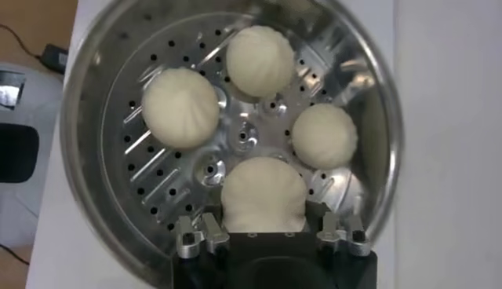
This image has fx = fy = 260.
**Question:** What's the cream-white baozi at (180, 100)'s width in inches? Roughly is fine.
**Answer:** 3 inches.

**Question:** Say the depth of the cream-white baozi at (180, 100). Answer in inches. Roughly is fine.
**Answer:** 9 inches.

